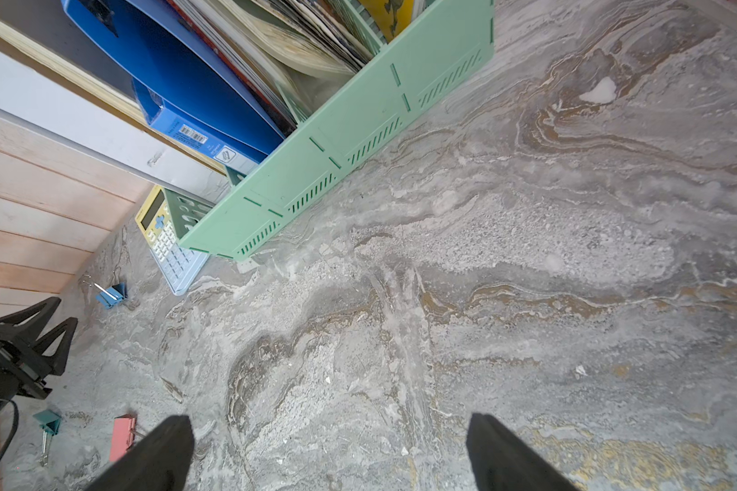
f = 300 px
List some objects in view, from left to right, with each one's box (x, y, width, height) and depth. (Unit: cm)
- blue binder clip: [83, 275, 44, 34]; 47.7 cm
- pink eraser: [109, 416, 27, 47]; 41.2 cm
- calculator: [135, 185, 75, 111]; 40.6 cm

